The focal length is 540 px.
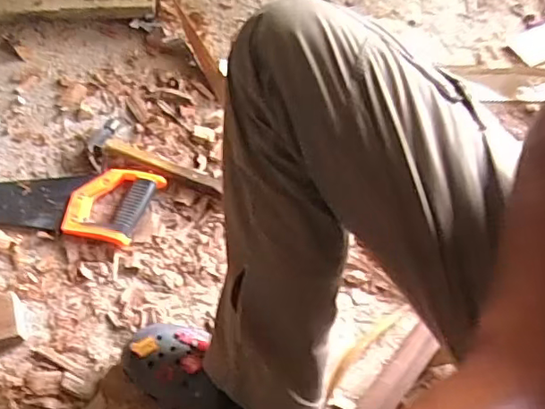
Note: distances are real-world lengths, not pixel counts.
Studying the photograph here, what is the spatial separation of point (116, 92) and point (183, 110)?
0.396ft

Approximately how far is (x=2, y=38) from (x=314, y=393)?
79.0 centimetres

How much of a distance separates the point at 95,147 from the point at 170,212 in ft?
0.524

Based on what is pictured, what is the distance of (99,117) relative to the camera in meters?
0.870

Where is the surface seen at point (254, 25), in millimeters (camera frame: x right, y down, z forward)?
(-17, -159, 481)

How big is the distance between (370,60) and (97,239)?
1.551ft

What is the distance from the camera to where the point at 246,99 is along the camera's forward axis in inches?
19.91

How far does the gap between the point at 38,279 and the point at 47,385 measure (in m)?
0.145

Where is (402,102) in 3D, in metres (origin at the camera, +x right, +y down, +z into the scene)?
(0.103, -0.085, 0.474)

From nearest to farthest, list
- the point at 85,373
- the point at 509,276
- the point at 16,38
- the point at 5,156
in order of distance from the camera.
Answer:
the point at 509,276
the point at 85,373
the point at 5,156
the point at 16,38

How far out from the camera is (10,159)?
0.811 metres

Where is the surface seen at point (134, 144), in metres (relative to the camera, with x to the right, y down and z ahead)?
(-0.223, -0.097, 0.851)

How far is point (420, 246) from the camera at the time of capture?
1.514 ft

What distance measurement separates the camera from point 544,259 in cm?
30.6

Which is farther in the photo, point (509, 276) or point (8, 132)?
point (8, 132)

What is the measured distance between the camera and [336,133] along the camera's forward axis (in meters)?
0.495

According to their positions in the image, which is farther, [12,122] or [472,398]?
[12,122]

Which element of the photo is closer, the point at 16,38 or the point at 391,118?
the point at 391,118

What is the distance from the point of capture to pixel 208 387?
0.630m

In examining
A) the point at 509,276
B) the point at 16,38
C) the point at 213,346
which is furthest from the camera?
the point at 16,38

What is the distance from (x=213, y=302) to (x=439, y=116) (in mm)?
416

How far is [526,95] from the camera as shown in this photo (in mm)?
1012

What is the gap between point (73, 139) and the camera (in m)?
0.841
